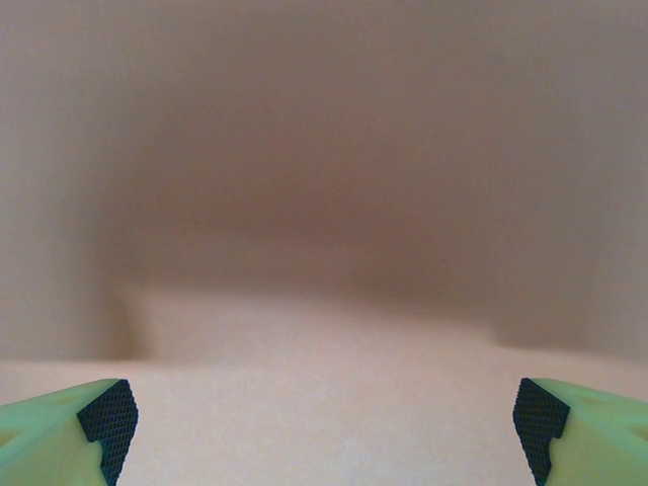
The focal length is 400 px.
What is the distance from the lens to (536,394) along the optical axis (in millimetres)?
85

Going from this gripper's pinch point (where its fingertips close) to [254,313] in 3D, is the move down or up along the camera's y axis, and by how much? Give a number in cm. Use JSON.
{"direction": "up", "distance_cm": 1.8}

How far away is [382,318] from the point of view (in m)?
0.105

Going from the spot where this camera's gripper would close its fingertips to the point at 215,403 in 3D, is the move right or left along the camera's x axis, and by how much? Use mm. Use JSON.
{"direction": "left", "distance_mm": 31}

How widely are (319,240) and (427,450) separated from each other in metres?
0.074

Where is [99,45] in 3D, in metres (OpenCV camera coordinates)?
(-0.047, -0.042, 0.083)

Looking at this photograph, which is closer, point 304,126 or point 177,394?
point 304,126

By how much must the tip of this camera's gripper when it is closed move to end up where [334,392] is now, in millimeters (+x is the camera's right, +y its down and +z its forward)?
(2, 5, 18)

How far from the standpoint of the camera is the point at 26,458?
0.062 m

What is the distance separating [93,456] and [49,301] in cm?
4.2

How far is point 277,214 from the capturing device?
95mm

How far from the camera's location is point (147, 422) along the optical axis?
0.112 meters

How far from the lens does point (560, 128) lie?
0.300 feet

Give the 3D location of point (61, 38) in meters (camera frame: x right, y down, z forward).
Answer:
(-0.055, -0.043, 0.082)

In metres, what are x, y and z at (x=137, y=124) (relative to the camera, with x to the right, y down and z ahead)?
(-0.041, -0.027, 0.088)

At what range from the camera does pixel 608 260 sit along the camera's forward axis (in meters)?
0.102

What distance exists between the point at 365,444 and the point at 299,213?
0.238 ft

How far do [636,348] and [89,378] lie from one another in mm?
152

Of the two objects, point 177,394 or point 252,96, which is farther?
point 177,394

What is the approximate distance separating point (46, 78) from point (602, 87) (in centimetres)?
12.3

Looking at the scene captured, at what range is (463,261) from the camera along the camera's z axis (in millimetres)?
101

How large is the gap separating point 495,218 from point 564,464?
0.054 meters

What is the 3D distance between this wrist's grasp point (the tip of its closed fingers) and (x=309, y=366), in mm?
16

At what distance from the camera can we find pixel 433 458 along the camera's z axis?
0.120 m
